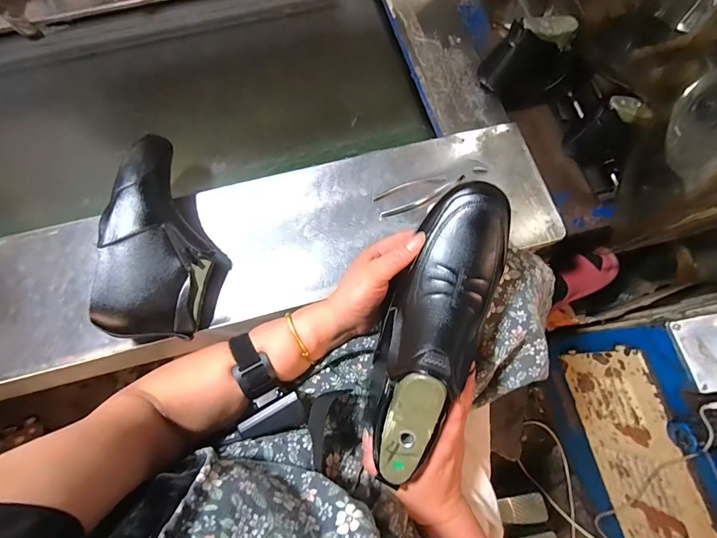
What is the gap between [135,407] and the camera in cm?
30.1

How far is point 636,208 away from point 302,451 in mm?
634

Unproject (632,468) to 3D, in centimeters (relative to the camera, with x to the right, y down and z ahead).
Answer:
(63.2, 46.0, 82.0)

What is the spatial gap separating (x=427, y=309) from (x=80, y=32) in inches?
35.41

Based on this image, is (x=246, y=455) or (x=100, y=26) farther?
(x=100, y=26)

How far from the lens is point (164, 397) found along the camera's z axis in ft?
1.057

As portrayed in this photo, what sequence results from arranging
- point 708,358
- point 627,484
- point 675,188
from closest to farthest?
point 675,188, point 708,358, point 627,484

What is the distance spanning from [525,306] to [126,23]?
3.027 ft

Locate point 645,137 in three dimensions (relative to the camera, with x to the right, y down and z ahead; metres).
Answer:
(0.457, -0.210, 0.569)

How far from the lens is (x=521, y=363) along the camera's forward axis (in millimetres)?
414

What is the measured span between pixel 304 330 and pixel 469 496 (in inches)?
10.46

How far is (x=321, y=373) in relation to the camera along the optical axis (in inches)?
15.64

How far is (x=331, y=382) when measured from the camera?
0.391 meters

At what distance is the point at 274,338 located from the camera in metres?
0.361

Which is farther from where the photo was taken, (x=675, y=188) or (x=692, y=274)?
(x=692, y=274)

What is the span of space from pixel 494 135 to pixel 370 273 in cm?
41.8

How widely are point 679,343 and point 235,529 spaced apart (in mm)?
793

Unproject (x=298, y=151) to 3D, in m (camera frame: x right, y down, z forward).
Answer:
(-0.107, -0.211, 0.637)

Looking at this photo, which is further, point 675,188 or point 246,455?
point 675,188

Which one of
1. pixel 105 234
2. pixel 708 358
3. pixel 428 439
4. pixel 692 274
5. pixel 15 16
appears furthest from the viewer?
pixel 692 274

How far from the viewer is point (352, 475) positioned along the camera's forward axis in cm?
35.4

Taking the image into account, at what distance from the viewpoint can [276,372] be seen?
1.182 ft

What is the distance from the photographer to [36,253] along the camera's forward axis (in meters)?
0.543
